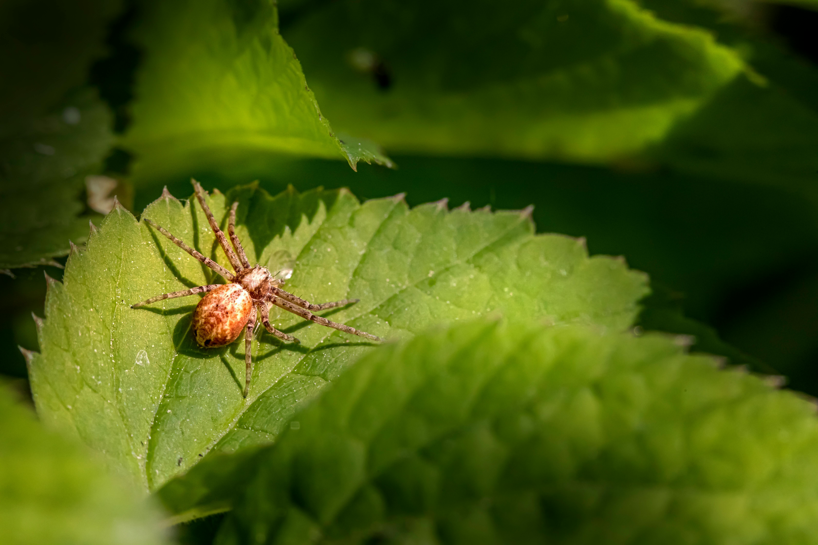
Does the spider or the surface at (467,351) sit farther from the camera?
the spider
please estimate depth for the surface at (528,413)
Report lengths in mm.
37 mm
What's the depth to the surface at (500,228) in mm?
53 mm
